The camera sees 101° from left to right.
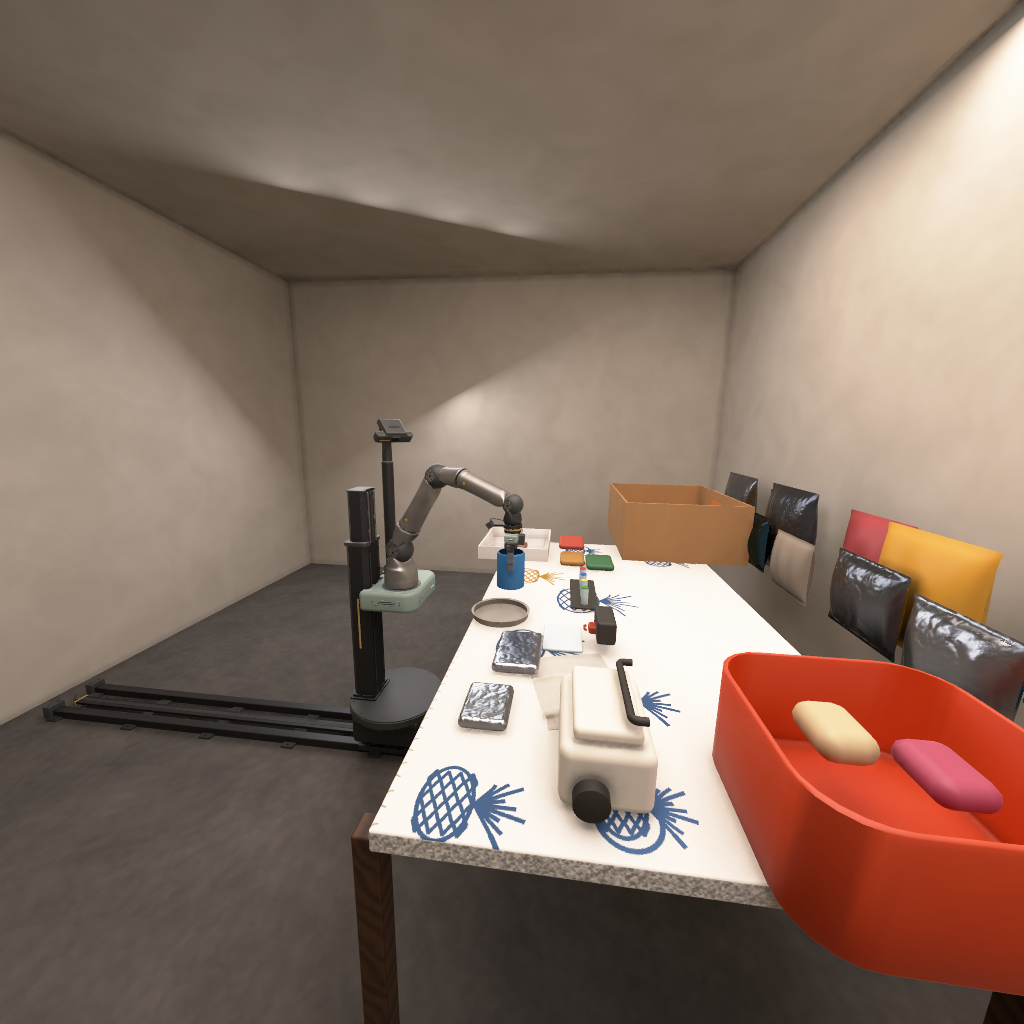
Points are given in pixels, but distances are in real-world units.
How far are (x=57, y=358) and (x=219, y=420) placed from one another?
106.2cm

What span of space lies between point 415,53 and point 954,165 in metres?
1.996

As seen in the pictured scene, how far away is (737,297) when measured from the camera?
11.375 ft

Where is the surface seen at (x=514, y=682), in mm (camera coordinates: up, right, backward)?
(-479, 7, -1182)

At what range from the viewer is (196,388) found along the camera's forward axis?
10.019ft

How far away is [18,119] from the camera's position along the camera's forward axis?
1892 mm

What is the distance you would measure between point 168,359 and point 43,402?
818mm

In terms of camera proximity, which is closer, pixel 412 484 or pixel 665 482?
pixel 665 482

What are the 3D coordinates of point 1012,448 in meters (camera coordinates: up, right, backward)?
(0.195, 1.534, -1.290)

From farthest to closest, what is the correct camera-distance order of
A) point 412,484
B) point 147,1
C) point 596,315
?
point 412,484 → point 596,315 → point 147,1

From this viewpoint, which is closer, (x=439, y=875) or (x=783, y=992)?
(x=783, y=992)

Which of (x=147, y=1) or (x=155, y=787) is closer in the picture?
(x=147, y=1)

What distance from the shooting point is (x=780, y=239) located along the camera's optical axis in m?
2.785

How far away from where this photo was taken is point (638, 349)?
3.718 metres

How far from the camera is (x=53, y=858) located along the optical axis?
142.5 cm

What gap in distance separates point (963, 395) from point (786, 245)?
181.9cm

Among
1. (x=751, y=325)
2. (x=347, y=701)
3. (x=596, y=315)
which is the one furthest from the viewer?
(x=596, y=315)

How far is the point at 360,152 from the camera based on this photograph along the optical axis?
2.085 m

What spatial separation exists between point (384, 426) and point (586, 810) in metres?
1.545

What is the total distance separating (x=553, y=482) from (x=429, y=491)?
8.149ft

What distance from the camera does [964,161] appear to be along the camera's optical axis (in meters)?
1.487

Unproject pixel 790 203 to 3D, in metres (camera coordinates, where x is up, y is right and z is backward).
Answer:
(1.825, 1.647, -2.490)

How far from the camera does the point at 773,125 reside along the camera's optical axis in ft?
6.102
